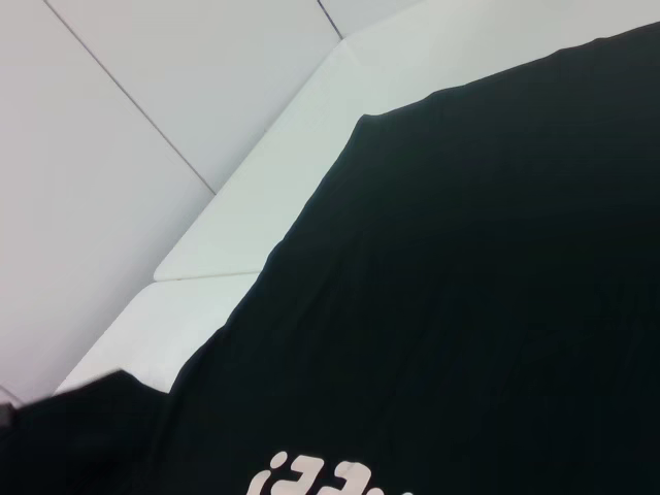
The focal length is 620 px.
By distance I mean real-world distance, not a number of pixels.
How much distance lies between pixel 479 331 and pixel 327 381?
0.120 m

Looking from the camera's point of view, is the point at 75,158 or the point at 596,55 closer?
the point at 596,55

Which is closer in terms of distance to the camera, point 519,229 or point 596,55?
point 519,229

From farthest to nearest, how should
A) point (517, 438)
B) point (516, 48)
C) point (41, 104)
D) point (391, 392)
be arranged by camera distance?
point (41, 104) → point (516, 48) → point (391, 392) → point (517, 438)

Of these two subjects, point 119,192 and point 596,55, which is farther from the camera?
point 119,192

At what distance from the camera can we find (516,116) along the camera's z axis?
1.888ft

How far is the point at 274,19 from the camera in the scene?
1.015 metres

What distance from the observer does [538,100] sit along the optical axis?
574mm

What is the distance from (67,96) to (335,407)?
60.0 cm

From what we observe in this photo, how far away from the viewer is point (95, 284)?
83.2 cm

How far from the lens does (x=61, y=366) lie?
0.799 meters

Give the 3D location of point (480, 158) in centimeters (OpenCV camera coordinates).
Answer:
(12.8, -8.2, 55.8)

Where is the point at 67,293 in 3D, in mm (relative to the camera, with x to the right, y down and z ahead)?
(-345, 56, 809)

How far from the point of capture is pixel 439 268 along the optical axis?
477 millimetres

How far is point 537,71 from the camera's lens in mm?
615

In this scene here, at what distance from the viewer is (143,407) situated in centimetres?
56.6

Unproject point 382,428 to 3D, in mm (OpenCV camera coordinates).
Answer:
(29, 112, 392)

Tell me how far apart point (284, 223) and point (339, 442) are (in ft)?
1.142

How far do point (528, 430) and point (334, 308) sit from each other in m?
0.219

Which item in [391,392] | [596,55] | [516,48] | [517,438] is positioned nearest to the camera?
[517,438]

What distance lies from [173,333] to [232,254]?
0.384ft

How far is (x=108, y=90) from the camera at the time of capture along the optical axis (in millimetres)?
848

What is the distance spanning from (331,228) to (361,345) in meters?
0.190
